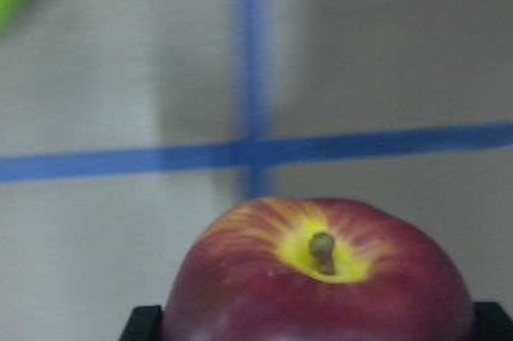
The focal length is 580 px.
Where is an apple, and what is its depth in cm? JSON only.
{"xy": [319, 306], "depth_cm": 12.8}
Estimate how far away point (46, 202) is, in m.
0.226
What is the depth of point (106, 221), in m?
0.228
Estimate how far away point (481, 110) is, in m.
0.222
